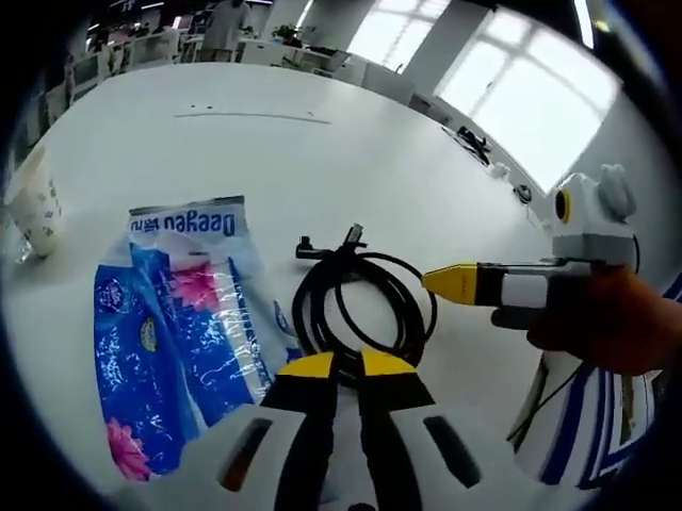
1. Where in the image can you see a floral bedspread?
I'd need a view that shows the floral bedspread, and this one doesn't.
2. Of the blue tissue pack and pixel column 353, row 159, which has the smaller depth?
The blue tissue pack
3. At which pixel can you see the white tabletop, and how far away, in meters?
column 321, row 161, 0.28m
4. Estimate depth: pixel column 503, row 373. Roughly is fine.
0.19m
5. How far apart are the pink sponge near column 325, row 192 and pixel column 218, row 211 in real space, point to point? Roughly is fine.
I can't find the pink sponge in this picture.
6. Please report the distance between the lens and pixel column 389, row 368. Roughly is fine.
0.09m
